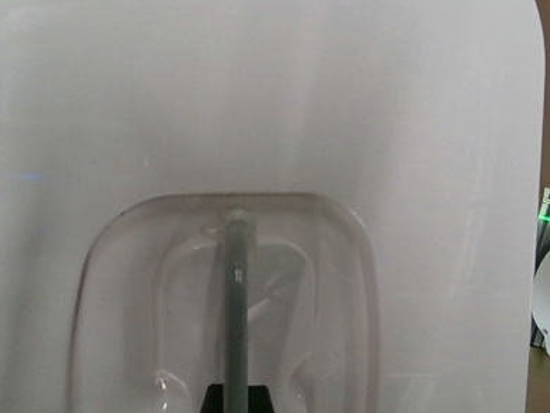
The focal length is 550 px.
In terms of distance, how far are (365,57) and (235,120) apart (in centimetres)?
5.0

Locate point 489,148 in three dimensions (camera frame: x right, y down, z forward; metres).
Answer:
(0.076, -0.020, 0.195)

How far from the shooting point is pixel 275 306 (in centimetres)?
18.9

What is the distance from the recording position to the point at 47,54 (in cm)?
16.4

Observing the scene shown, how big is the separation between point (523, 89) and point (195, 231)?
12.5 centimetres

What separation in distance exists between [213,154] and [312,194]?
0.037 m

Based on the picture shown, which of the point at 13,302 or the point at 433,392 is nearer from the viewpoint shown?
the point at 13,302

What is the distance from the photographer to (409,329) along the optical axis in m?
0.197

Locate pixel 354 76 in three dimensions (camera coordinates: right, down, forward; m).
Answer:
(0.027, -0.045, 0.189)

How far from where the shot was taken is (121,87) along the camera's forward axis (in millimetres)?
171

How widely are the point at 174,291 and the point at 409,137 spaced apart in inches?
3.79

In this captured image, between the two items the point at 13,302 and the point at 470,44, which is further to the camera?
the point at 470,44

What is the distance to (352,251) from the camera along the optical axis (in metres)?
0.195

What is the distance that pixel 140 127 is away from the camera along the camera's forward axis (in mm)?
174

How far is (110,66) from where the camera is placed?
0.555 feet

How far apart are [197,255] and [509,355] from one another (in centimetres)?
11.8

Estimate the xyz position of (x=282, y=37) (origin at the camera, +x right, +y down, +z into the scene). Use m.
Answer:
(0.003, -0.056, 0.182)

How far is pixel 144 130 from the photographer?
0.573ft

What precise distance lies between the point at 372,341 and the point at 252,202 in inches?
2.57

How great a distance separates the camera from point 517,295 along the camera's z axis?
19.8 cm
